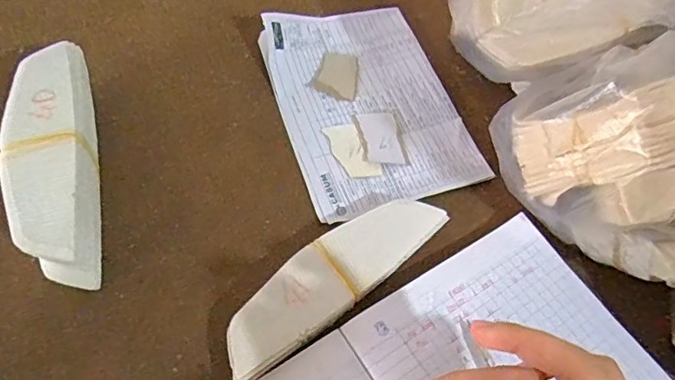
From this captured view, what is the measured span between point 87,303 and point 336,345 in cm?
16.9

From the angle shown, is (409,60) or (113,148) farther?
(409,60)

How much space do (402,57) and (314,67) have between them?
0.084 meters

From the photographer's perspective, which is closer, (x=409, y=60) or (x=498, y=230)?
(x=498, y=230)

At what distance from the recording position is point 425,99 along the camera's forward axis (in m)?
0.472

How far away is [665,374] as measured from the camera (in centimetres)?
35.2

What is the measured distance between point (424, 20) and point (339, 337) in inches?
12.72

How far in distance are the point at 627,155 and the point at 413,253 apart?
6.02 inches

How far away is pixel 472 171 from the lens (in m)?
0.434

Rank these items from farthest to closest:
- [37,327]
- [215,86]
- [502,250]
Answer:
[215,86], [502,250], [37,327]

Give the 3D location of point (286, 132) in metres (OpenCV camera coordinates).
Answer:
(-0.043, -0.048, 0.441)

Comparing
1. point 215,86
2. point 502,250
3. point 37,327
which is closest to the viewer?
point 37,327

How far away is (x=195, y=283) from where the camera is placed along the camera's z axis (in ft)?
1.209

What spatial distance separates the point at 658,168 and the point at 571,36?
0.115 metres

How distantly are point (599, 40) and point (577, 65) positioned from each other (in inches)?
0.90

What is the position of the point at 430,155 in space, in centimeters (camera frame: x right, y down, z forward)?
(7.8, -2.8, 44.1)

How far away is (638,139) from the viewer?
0.326 meters

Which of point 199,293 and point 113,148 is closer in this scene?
point 199,293

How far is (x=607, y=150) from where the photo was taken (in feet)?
1.110

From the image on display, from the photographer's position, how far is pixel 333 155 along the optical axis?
433 millimetres

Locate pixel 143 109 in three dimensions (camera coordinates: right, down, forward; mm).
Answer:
(-162, -68, 443)

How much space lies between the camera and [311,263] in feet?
1.201

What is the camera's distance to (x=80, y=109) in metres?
0.374
